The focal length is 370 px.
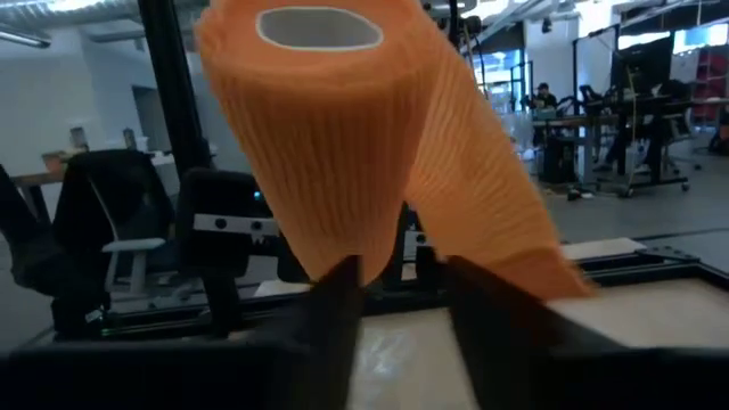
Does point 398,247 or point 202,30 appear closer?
point 202,30

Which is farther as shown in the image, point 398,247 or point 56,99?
point 56,99

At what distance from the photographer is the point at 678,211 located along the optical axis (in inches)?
122.35

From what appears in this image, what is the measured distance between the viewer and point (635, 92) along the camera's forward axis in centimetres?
360.6

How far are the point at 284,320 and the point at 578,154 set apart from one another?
501.6cm

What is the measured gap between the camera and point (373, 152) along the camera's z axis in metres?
0.08

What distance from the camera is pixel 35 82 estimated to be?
13.666ft

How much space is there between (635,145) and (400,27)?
4.74m

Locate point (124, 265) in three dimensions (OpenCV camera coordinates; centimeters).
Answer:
(-117.6, 28.8, 177.3)

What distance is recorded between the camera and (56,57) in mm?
4270

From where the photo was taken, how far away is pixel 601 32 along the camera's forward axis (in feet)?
14.69

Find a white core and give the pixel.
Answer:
(319,27)

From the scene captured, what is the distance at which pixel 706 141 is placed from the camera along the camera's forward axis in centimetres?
419.2

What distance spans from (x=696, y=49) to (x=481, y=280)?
5.80m

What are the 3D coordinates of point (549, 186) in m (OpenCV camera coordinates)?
(2.166, -0.240, 4.388)

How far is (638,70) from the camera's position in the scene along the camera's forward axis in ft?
11.75

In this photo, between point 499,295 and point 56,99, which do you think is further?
point 56,99

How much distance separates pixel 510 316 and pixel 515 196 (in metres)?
0.04
